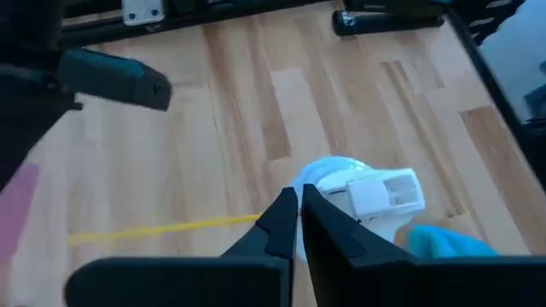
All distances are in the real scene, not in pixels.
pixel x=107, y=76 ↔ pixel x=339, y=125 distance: 0.270 m
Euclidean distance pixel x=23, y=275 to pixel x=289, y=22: 0.433 m
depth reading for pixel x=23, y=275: 0.284 m
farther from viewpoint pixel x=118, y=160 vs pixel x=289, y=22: pixel x=289, y=22
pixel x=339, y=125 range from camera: 0.342 m
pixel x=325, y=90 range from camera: 0.357 m
